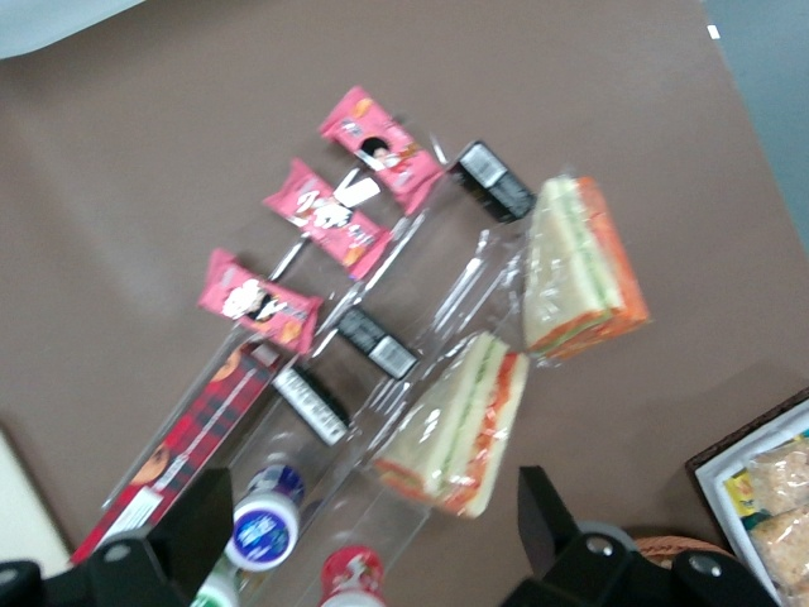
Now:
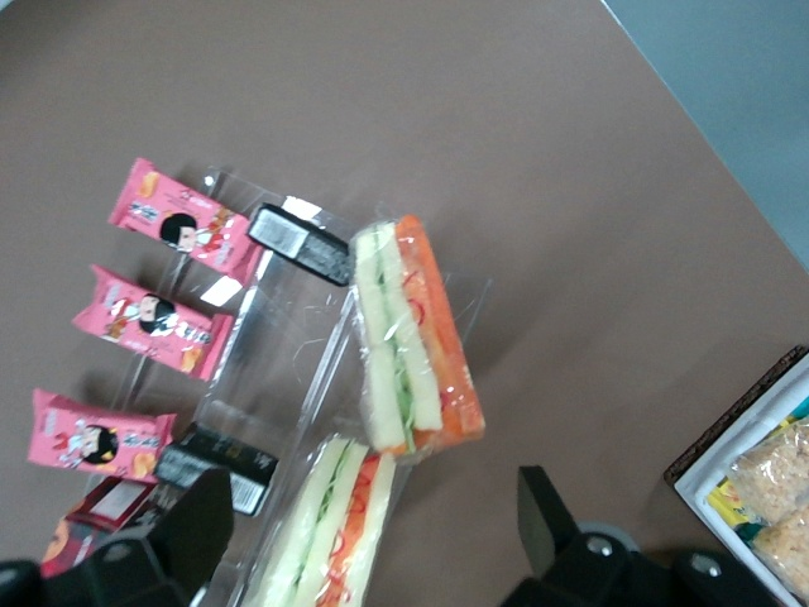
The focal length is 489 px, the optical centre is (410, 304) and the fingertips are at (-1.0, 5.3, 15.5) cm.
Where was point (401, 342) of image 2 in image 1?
[591, 253]
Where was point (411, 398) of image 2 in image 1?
[603, 287]
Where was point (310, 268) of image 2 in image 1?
[495, 200]
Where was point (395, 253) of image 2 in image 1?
[579, 198]
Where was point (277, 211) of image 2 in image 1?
[486, 148]
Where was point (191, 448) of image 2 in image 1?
[366, 315]
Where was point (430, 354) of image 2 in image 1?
[611, 266]
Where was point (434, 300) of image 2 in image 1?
[611, 234]
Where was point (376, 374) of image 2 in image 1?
[576, 268]
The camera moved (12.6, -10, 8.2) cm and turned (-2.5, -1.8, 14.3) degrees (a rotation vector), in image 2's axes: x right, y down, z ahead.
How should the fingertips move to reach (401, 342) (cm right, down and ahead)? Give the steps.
In image 1: (591, 253)
Lens distortion: small
Corrected for the turn = (591, 253) rotated by (2.5, 1.8, -14.3) degrees = (589, 185)
Parallax in x = 589 − 401 = 188 px
Pixels from centre = 589 − 410 = 179 px
Depth = (focal length × move right − pixels from centre × move ahead) ÷ parallax = (489 × 12.6 − 179 × 8.2) ÷ 188 = (6161.4 − 1467.8) ÷ 188 = 4693.6 ÷ 188 = 25.0 cm
Right of the camera = (x − centre x) × depth ÷ focal length = (401 − 410) × 25.0 ÷ 489 = -0.5 cm
Down from the camera = (y − centre y) × depth ÷ focal length = (342 − 304) × 25.0 ÷ 489 = 1.9 cm
Offset = (right, down, depth) − fingertips = (-0.5, 1.9, 25.0) − (-1.0, 5.3, 15.5) = (0.5, -3.4, 9.5) cm
If I closed now, would that point be between the fingertips? no
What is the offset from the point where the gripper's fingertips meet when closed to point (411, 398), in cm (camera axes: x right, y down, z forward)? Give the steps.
In image 1: (603, 287)
Lens distortion: small
Corrected for the turn = (603, 287) rotated by (2.5, 1.8, -14.3) degrees = (609, 215)
Parallax in x = 609 − 411 = 198 px
Pixels from centre = 609 − 410 = 199 px
Depth = (focal length × move right − pixels from centre × move ahead) ÷ parallax = (489 × 12.6 − 199 × 8.2) ÷ 198 = (6161.4 − 1631.8) ÷ 198 = 4529.6 ÷ 198 = 22.9 cm
Right of the camera = (x − centre x) × depth ÷ focal length = (411 − 410) × 22.9 ÷ 489 = 0.0 cm
Down from the camera = (y − centre y) × depth ÷ focal length = (398 − 304) × 22.9 ÷ 489 = 4.4 cm
Offset = (right, down, depth) − fingertips = (0.0, 4.4, 22.9) − (-1.0, 5.3, 15.5) = (1.0, -0.9, 7.4) cm
If I closed now, would that point be between the fingertips? no
